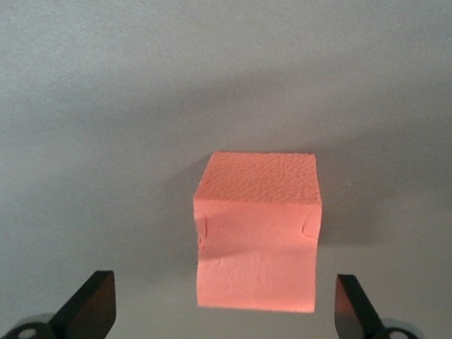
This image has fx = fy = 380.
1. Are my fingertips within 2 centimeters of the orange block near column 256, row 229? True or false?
False.
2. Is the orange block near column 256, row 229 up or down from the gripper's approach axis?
Up.
